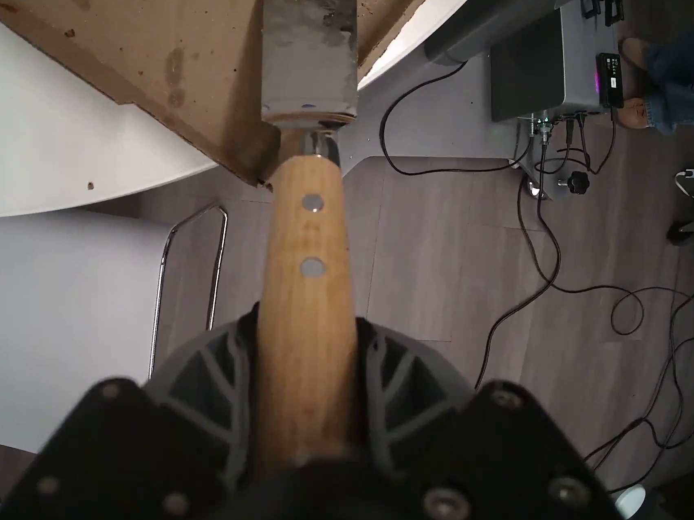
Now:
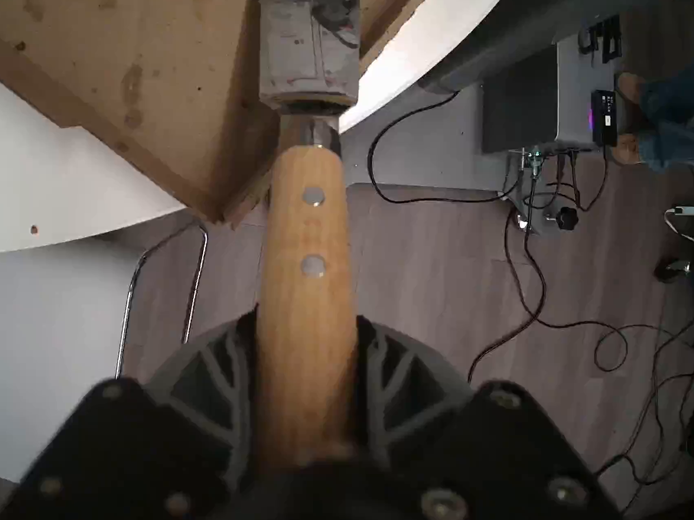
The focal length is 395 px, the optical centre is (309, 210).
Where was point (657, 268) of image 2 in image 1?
[669, 230]
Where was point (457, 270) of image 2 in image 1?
[472, 239]
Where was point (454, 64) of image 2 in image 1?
[461, 33]
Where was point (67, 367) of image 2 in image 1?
[105, 339]
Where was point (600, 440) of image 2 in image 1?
[620, 404]
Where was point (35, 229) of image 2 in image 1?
[91, 185]
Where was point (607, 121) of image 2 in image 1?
[613, 83]
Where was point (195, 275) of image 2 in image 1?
[217, 256]
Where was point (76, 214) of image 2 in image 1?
[128, 170]
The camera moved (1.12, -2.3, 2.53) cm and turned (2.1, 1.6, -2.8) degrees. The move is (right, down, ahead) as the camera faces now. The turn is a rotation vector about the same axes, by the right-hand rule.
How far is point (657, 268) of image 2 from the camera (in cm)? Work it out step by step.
Match in image 1: (669, 230)
Lens distortion: too large to triangulate
Depth by eye ≈ 116.0 cm
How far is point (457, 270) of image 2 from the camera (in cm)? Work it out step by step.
Match in image 1: (472, 239)
Lens distortion: small
With the camera's turn undone = (472, 239) rotated by (-2.1, -1.6, 2.8) degrees = (458, 261)
Disparity in y = 261 − 270 = -9 px, too small to triangulate
Depth by eye ≈ 104.0 cm
